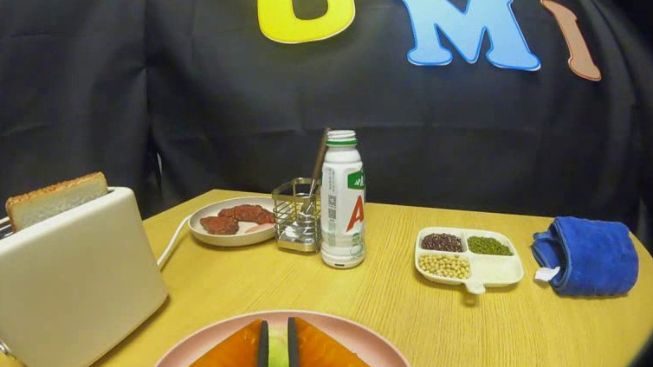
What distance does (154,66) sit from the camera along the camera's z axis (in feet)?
2.404

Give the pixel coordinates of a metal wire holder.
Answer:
(297, 218)

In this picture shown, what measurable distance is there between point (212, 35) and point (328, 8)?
13.88 inches

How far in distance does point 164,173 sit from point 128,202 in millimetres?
712

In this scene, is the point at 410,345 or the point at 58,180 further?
the point at 58,180

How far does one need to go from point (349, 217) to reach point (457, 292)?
0.179m

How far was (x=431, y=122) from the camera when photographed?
0.599 metres

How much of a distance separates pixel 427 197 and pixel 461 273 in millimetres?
355

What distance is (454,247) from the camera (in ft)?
1.199

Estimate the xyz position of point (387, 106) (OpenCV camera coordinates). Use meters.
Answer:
(0.147, -0.207, 0.620)

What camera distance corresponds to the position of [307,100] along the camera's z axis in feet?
2.178

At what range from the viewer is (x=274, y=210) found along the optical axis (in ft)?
1.382

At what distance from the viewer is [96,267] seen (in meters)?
0.178

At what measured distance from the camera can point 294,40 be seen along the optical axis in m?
0.631

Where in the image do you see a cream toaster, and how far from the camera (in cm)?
(69, 293), 14.2 cm

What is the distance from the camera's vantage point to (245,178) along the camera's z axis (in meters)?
0.764

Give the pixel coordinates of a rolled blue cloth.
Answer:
(586, 256)

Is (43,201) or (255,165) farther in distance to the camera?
(255,165)

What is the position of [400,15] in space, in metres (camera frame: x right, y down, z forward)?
(0.205, -0.478, 0.547)

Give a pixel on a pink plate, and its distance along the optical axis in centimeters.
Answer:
[381,344], 18.7 centimeters

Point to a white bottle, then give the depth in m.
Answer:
[344, 202], 0.347 m

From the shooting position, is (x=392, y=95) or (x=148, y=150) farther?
(x=148, y=150)
